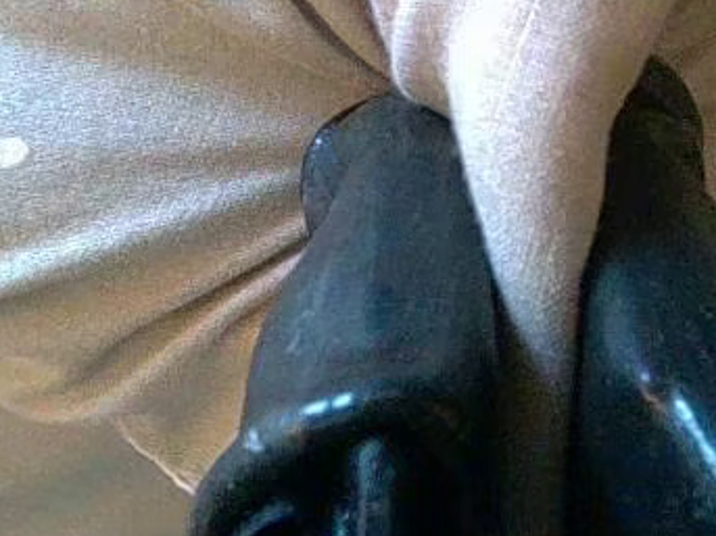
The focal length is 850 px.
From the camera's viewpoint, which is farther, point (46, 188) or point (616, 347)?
point (46, 188)

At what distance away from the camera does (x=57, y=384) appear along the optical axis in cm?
12.1

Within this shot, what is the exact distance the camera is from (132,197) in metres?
0.099

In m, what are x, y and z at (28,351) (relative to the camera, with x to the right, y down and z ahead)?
(-0.041, 0.010, 0.116)

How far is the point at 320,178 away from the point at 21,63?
0.037 metres

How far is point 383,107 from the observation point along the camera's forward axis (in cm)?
7.4

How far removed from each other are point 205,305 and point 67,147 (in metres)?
0.027

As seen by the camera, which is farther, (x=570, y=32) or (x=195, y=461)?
(x=195, y=461)

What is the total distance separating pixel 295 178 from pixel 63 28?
0.093ft

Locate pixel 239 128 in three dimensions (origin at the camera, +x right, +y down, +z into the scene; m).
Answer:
(-0.013, -0.015, 0.093)

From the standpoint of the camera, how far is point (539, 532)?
6.3 cm

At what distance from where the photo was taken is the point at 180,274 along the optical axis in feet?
0.352

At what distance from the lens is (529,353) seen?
5.8cm

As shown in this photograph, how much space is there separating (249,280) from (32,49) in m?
0.037

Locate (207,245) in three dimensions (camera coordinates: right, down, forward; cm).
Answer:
(-1.8, -0.3, 10.4)

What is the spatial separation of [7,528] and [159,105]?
5.37 inches

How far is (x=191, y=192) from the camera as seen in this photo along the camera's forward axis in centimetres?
9.8

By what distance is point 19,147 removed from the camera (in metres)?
0.095

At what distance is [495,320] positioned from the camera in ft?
0.189

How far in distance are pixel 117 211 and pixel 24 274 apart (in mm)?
14

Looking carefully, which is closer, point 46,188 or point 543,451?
point 543,451
